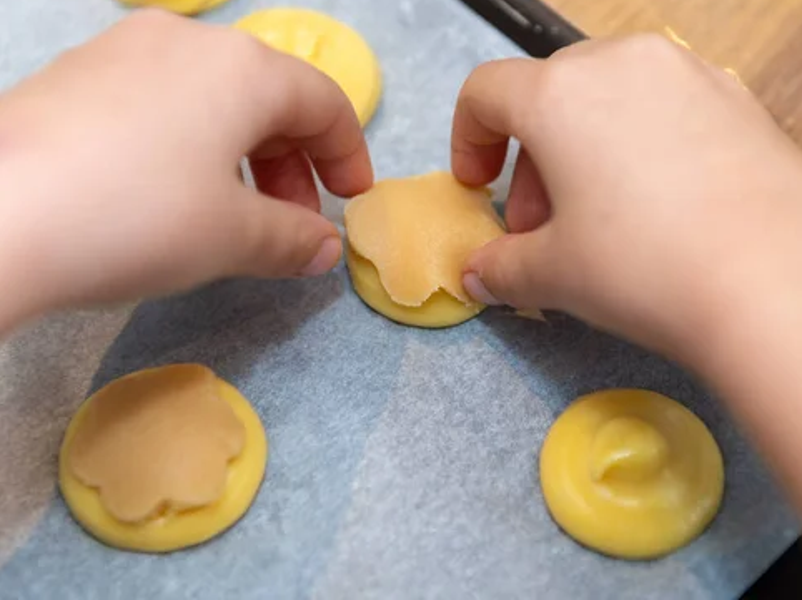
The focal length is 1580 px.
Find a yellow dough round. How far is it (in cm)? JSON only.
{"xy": [170, 516], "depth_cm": 35.6}
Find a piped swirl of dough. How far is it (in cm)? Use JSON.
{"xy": [631, 472], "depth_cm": 36.1}
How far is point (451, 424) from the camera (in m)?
0.38
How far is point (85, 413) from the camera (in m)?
0.37
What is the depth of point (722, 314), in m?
0.30
